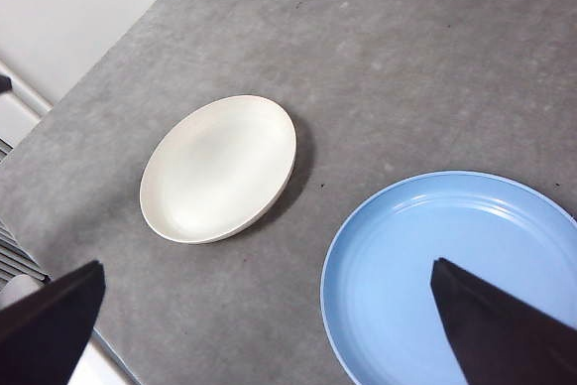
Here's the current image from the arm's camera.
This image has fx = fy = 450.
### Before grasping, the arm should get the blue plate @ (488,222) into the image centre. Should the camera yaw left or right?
Right

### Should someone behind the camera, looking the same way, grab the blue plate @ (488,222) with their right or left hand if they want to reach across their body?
Left

